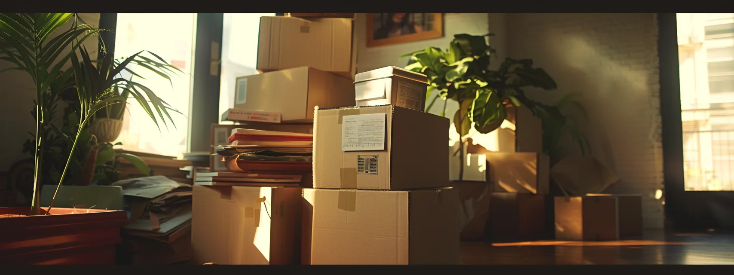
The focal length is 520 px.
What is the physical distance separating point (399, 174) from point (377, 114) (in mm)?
199

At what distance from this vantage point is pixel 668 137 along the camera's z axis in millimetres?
4117

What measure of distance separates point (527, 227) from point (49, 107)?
9.05 feet

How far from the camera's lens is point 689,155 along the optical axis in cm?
411

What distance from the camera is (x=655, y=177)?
13.3 feet

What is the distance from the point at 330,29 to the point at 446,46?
2.05 m

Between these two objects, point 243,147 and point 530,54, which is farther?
point 530,54

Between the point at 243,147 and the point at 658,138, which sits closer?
the point at 243,147

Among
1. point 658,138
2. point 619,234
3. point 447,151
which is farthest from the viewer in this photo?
point 658,138

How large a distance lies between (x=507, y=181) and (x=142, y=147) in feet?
7.43

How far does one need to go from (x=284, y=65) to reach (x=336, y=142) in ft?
2.33

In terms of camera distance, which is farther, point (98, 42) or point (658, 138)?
point (658, 138)

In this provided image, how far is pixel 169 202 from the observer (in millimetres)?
2288

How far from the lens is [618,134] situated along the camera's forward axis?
417cm

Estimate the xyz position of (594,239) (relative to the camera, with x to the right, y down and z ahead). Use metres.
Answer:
(1.40, 0.63, 3.22)

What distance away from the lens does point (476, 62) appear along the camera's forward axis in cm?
344

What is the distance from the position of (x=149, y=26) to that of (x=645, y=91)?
3.66 m

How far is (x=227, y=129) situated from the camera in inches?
94.1

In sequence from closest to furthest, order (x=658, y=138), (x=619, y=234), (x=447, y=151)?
(x=447, y=151) < (x=619, y=234) < (x=658, y=138)

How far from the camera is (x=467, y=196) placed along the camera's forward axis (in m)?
3.26

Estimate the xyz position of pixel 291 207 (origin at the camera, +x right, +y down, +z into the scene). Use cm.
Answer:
(-27, 25, 184)

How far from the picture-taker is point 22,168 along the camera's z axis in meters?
2.16

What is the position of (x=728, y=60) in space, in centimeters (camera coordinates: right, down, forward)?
(284, -60, 409)
